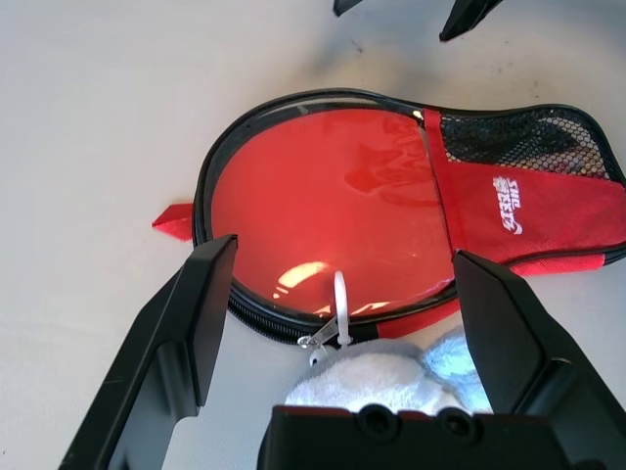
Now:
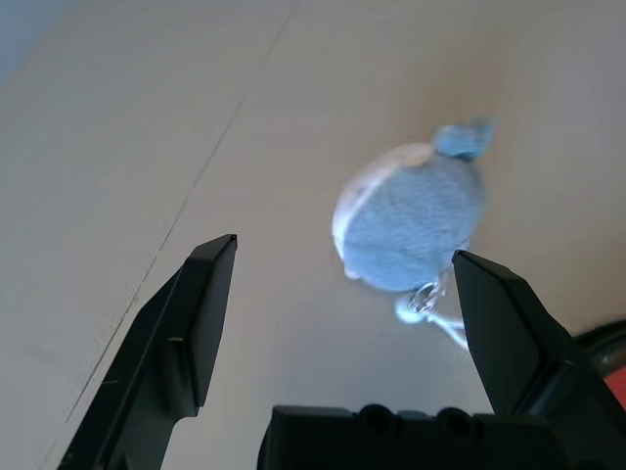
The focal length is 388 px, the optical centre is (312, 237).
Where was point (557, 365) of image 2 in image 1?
on the gripper
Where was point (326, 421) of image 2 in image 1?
on the gripper
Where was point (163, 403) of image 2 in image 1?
on the gripper
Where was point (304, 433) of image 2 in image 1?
on the gripper
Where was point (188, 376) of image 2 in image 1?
on the gripper
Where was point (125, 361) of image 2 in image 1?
on the gripper
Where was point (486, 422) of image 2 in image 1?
on the gripper
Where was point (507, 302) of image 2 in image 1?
on the gripper
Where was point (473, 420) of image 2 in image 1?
on the gripper
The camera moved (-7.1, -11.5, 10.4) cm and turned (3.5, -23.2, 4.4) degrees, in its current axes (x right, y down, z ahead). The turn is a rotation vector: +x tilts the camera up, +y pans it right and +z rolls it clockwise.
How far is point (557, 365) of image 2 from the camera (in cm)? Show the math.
Same point in image 1: it moves with the camera, so can't triangulate
Estimated depth ≈ 7.7 cm
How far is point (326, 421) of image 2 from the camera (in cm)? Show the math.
Same point in image 1: it moves with the camera, so can't triangulate
Estimated depth ≈ 5.9 cm
